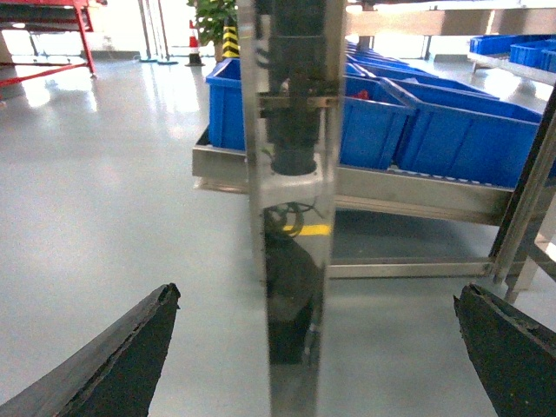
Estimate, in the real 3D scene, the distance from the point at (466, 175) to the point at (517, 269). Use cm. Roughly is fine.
Roughly 27 centimetres.
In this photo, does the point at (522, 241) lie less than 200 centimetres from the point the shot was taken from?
Yes.
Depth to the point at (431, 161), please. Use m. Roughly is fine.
Roughly 0.88 metres.
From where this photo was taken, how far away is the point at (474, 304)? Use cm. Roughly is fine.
Roughly 9 centimetres.
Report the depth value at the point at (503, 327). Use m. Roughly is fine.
Roughly 0.08 metres.
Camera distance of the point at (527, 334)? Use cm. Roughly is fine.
Roughly 8 centimetres.
